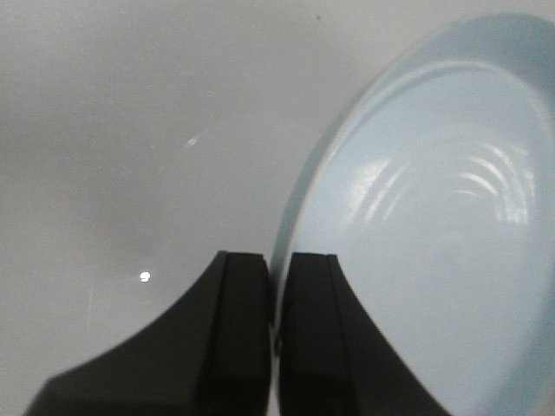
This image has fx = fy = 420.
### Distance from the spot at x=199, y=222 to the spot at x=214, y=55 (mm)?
91 mm.

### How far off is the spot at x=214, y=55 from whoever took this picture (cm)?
23.1 cm.

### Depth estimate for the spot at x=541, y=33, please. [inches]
6.0 in.

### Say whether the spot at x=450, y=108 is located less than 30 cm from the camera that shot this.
Yes.

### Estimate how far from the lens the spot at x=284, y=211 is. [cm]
24.4 cm.

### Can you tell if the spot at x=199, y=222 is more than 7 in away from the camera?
Yes.

